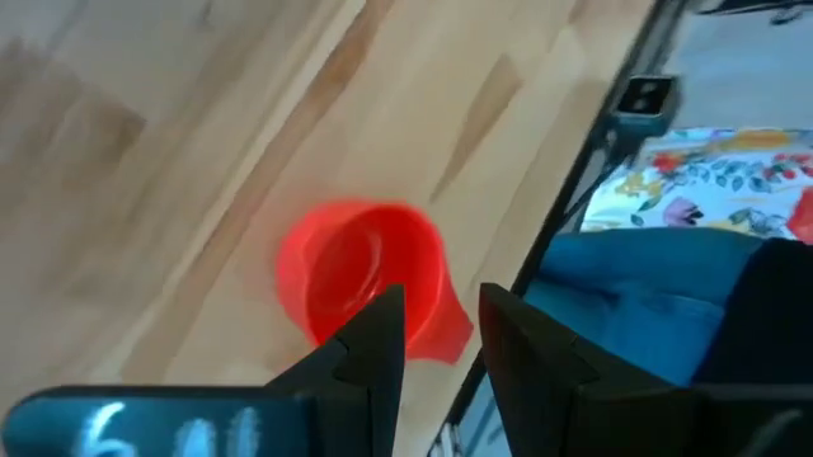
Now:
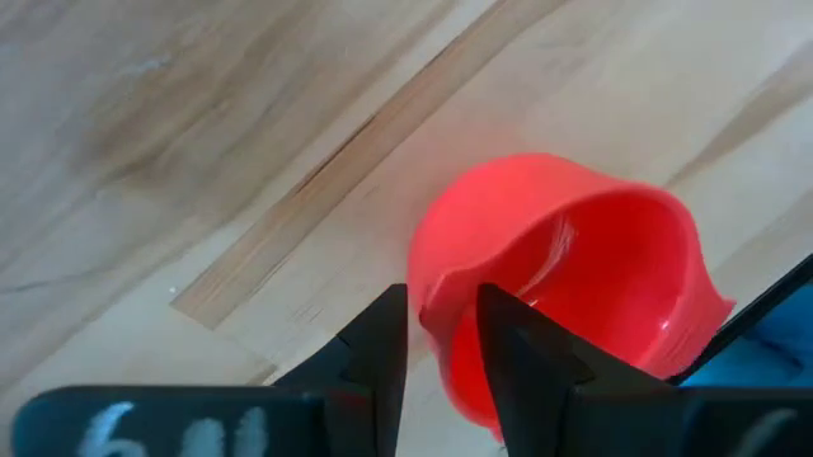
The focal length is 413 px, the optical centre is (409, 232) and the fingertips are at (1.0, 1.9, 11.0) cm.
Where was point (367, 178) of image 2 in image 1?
[235, 250]
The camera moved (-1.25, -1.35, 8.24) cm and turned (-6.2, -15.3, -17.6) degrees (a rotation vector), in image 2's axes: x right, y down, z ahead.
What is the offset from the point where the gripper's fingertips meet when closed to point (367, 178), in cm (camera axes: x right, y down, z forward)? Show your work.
In image 1: (235, 250)
Lens distortion: small
Without the rotation = (235, 250) rotated by (6.2, 15.3, 17.6) degrees = (361, 172)
Disparity in x = 361 − 367 = -6 px, too small to triangulate
Depth by eye ≈ 12.6 cm
Right of the camera = (x − centre x) × depth / focal length = (367 − 409) × 12.6 / 413 = -1.3 cm
Down from the camera = (y − centre y) × depth / focal length = (178 − 232) × 12.6 / 413 = -1.6 cm
Offset = (right, down, depth) − fingertips = (-1.3, -1.6, 12.6) − (1.0, 1.9, 11.0) = (-2.3, -3.5, 1.6) cm
Between the fingers? no
